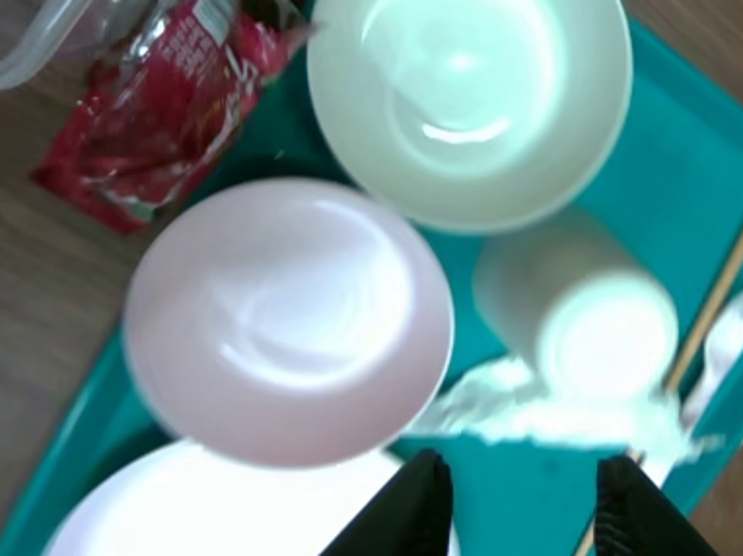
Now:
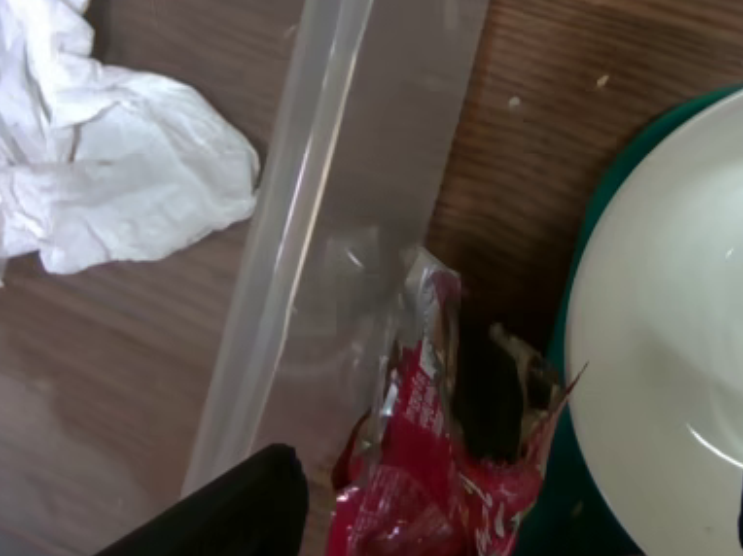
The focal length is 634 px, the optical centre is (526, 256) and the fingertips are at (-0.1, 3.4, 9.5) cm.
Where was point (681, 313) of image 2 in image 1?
[385, 35]
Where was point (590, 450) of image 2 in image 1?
[316, 79]
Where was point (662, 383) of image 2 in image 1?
[362, 76]
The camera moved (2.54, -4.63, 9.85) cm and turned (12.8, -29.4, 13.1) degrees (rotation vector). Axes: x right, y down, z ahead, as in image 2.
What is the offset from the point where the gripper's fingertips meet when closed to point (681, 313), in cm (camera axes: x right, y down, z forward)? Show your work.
Match in image 1: (385, 35)
Lens distortion: small
Without the rotation = (385, 35) rotated by (-12.8, 29.4, -13.1) degrees = (686, 184)
Parallax in y = 184 - 313 = -129 px
Pixels from centre = 184 - 256 = -72 px
Depth = (focal length * move down - pixels from centre * move ahead) / parallax = (634 * (-4.63) - (-72) * 9.85) / (-129) = (-2935.42 - (-709.2)) / (-129) = -2226.22 / (-129) = 17.3 cm
Right of the camera = (x - centre x) * depth / focal length = (681 - 526) * 17.3 / 634 = 4.2 cm
Down from the camera = (y - centre y) * depth / focal length = (313 - 256) * 17.3 / 634 = 1.6 cm
From the fingertips = (right, down, depth) - fingertips = (4.2, 1.6, 17.3) - (-0.1, 3.4, 9.5) = (4.3, -1.8, 7.8) cm
Would the fingertips close on that exact spot? no
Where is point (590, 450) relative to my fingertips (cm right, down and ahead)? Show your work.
Match in image 1: (316, 79)
Lens distortion: small
Without the rotation = (316, 79) rotated by (-12.8, 29.4, -13.1) degrees = (634, 243)
Parallax in y = 243 - 450 = -207 px
Pixels from centre = 243 - 256 = -13 px
Depth = (focal length * move down - pixels from centre * move ahead) / parallax = (634 * (-4.63) - (-13) * 9.85) / (-207) = (-2935.42 - (-128.05)) / (-207) = -2807.37 / (-207) = 13.6 cm
Right of the camera = (x - centre x) * depth / focal length = (590 - 526) * 13.6 / 634 = 1.4 cm
Down from the camera = (y - centre y) * depth / focal length = (450 - 256) * 13.6 / 634 = 4.2 cm
From the fingertips = (right, down, depth) - fingertips = (1.4, 4.2, 13.6) - (-0.1, 3.4, 9.5) = (1.5, 0.8, 4.1) cm
Would the fingertips close on that exact spot? no
